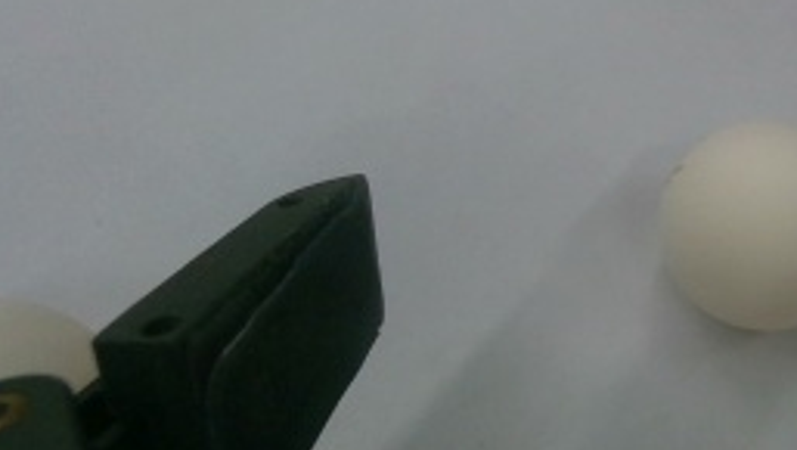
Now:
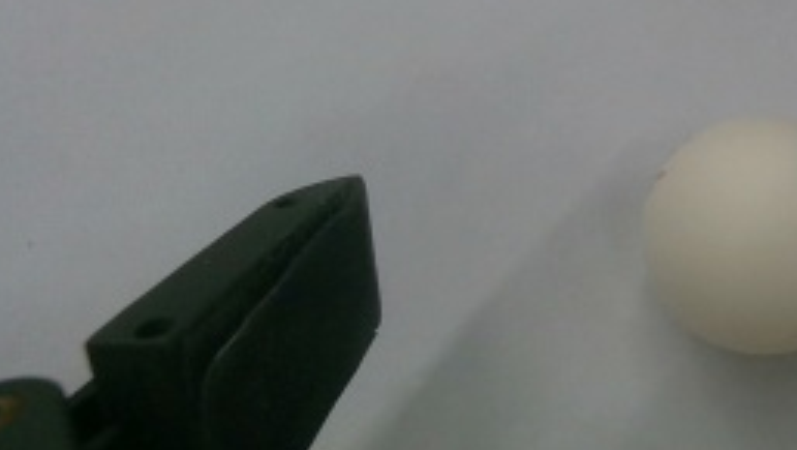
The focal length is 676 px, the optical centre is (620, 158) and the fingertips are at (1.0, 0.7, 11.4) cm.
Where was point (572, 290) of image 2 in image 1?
[591, 284]
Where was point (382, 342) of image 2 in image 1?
[399, 339]
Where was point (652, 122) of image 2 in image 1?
[663, 133]
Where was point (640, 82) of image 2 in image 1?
[650, 97]
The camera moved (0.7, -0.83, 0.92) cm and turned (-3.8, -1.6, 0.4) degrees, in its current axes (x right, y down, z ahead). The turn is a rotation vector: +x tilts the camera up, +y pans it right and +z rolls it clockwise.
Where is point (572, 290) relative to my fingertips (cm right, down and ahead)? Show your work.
Same point in image 1: (591, 284)
Lens distortion: small
Without the rotation = (591, 284) rotated by (3.8, 1.6, -0.4) degrees = (611, 238)
Shift in y = 238 - 290 = -52 px
Pixels from centre = 238 - 158 = 80 px
Depth = (focal length * move down - pixels from centre * move ahead) / shift = (676 * (-0.83) - 80 * 0.92) / (-52) = (-561.08 - 73.6) / (-52) = -634.68 / (-52) = 12.2 cm
Right of the camera = (x - centre x) * depth / focal length = (572 - 620) * 12.2 / 676 = -0.9 cm
Down from the camera = (y - centre y) * depth / focal length = (290 - 158) * 12.2 / 676 = 2.4 cm
Offset = (right, down, depth) - fingertips = (-0.9, 2.4, 12.2) - (1.0, 0.7, 11.4) = (-1.9, 1.7, 0.8) cm
Between the fingers? no
